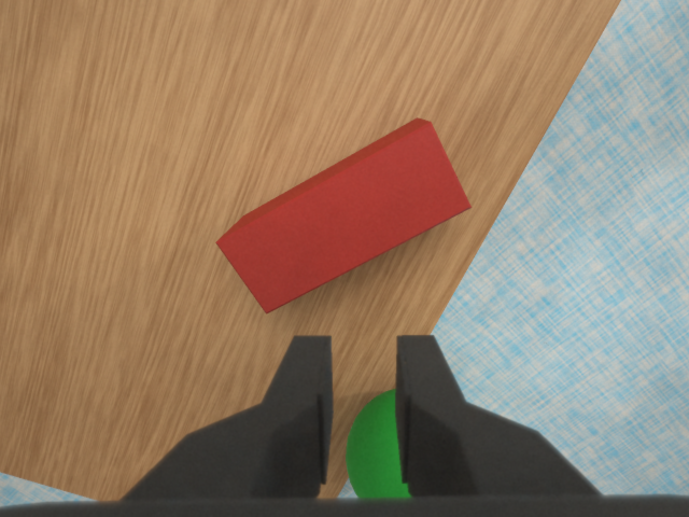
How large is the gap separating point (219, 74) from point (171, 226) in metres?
0.072

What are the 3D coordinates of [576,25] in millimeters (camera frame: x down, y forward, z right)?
(-95, 169, 95)

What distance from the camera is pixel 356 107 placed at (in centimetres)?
18.5

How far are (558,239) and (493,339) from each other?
0.061 meters

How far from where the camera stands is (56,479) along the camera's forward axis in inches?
10.41

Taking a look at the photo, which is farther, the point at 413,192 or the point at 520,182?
the point at 520,182

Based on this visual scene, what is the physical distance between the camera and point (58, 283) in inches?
8.67

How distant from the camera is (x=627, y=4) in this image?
167 millimetres

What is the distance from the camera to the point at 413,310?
217 millimetres

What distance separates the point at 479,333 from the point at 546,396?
5.8cm

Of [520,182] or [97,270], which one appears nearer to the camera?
[520,182]

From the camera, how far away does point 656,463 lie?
0.247 metres

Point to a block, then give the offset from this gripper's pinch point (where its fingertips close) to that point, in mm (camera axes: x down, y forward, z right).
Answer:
[345, 215], offset (-41, 65, -4)

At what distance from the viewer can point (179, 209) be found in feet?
0.670

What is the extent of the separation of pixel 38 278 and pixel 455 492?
23.0cm

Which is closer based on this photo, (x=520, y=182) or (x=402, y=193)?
(x=402, y=193)

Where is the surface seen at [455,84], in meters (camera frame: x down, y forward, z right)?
(-0.074, 0.180, 0.048)

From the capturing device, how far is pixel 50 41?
18.3 centimetres
